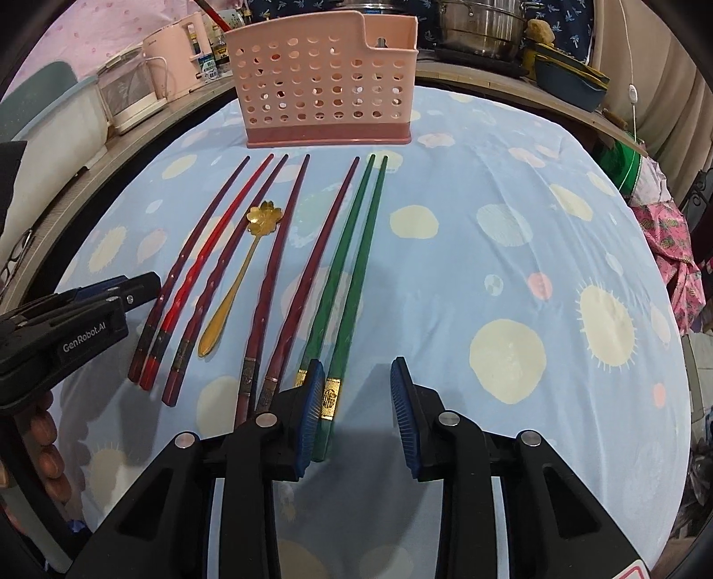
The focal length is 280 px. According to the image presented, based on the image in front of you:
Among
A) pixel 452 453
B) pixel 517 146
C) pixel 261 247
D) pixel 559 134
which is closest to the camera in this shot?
pixel 452 453

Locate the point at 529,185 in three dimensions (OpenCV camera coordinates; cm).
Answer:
(16.5, -11.0, 21.2)

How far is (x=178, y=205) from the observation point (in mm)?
218

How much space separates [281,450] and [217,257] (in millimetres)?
152

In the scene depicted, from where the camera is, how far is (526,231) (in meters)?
0.177

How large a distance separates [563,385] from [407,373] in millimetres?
98

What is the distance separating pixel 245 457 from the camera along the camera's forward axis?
6.0 cm

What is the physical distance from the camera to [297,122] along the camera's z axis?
0.238 m

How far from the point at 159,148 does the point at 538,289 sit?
22.53 inches

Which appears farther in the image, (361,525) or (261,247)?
(261,247)

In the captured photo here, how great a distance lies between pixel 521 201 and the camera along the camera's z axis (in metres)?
0.197

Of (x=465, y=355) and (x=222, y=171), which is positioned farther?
(x=222, y=171)

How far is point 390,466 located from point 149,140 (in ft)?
1.786

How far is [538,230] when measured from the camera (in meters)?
0.177

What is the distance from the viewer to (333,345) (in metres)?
0.138

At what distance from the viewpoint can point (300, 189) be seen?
0.694 ft

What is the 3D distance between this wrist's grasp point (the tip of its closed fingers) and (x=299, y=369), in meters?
0.031

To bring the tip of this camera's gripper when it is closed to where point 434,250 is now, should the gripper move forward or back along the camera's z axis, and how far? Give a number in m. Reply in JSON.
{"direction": "forward", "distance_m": 0.040}

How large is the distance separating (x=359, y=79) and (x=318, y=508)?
1.029 ft

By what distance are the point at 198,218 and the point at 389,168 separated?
17.3cm

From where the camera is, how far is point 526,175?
22.2cm

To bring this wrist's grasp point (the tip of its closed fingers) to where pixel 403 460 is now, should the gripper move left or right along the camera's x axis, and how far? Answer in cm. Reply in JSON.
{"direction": "right", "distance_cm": 1.9}

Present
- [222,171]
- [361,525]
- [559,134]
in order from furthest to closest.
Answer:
[559,134], [222,171], [361,525]

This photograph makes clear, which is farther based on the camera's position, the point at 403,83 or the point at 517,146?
the point at 517,146

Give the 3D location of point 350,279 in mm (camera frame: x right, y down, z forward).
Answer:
(-4, -12, 160)

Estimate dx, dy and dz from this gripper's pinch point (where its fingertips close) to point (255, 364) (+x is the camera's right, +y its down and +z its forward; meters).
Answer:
(-0.053, -0.004, 0.002)

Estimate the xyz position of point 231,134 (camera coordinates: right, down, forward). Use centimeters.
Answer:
(-17.1, -22.4, 29.7)
